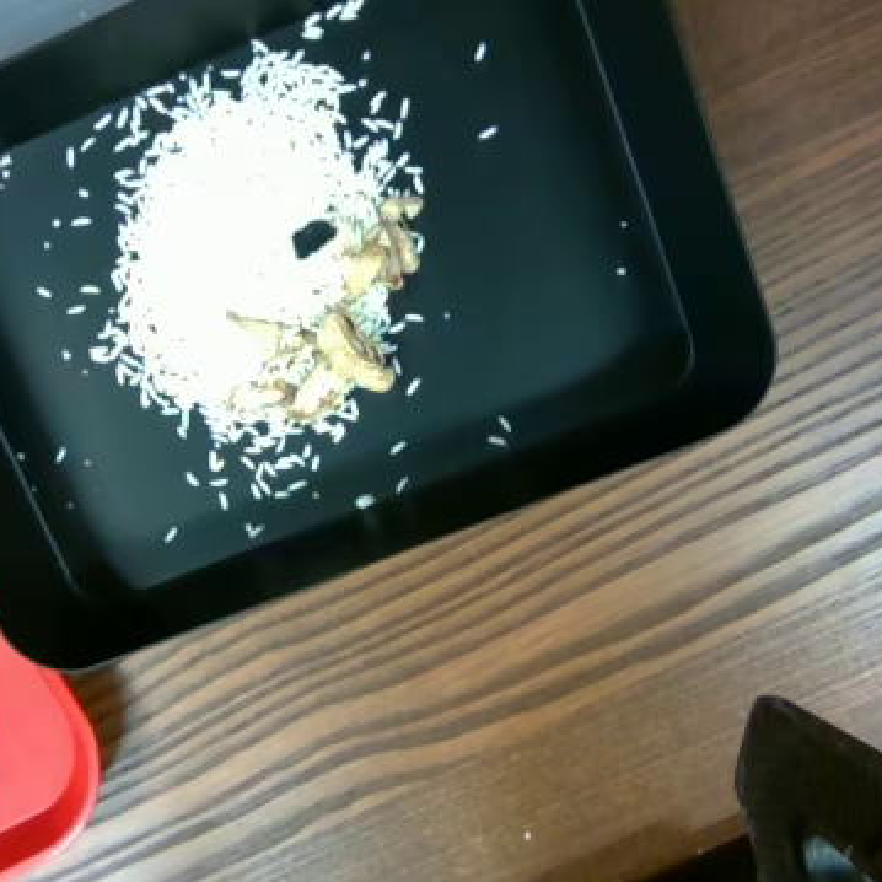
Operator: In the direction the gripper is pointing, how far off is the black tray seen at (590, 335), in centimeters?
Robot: 20.1 centimeters
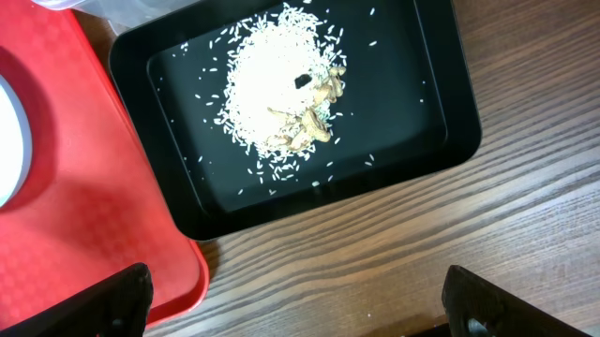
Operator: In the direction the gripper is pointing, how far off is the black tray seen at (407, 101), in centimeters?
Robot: 20.2 centimeters
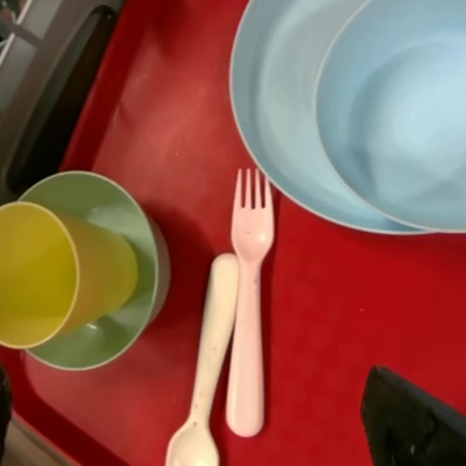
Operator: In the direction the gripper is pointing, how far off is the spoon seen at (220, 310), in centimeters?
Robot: 14.2 centimeters
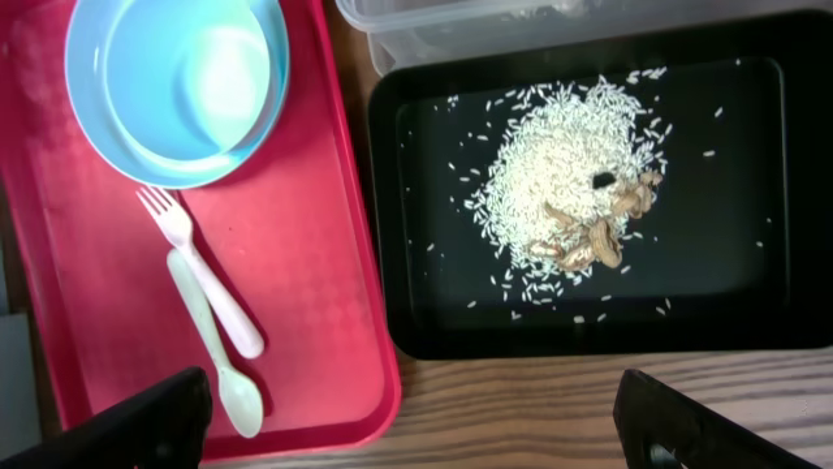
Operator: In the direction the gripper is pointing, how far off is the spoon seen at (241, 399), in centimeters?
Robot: 17.2 centimeters
